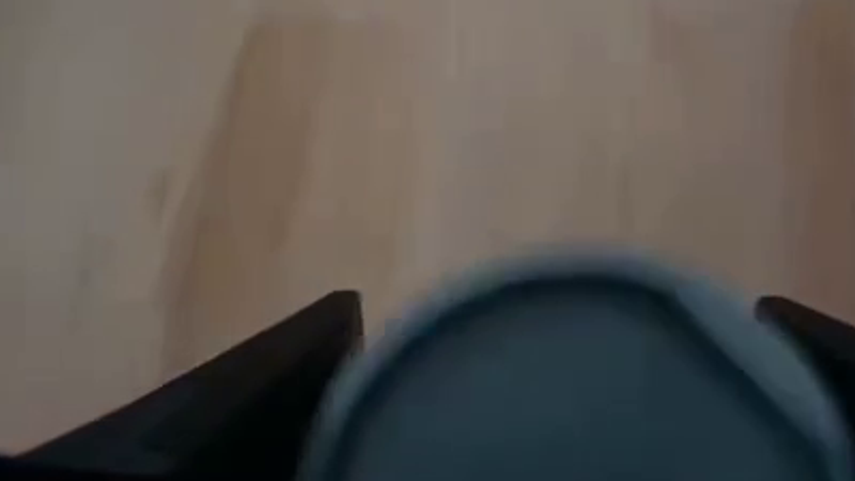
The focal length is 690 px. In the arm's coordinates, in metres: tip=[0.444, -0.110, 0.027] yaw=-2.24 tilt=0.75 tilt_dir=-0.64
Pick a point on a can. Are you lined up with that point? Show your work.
Can: pixel (582, 422)
Going straight down, the gripper lands at: (572, 334)
Error right in the picture ≈ 0.000 m
Error up in the picture ≈ -0.016 m
Picture right, in the arm's axes = (cos(yaw), sin(yaw)) = (cos(-2.24), sin(-2.24)) = (-0.620, -0.784)
Picture up, in the arm's axes = (-sin(yaw), cos(yaw)) = (0.784, -0.620)
Move = error right × picture right + error up × picture up = 0.000 × (-0.620, -0.784) + (-0.016) × (0.784, -0.620) = (-0.013, 0.010) m
New position = tip + move = (0.444, -0.110) + (-0.013, 0.010) = (0.431, -0.100) m
Length of the move = √((-0.013)² + 0.010²) = 0.016 m
Lined up (within 0.02 m)? 0.016 < 0.02, so yes
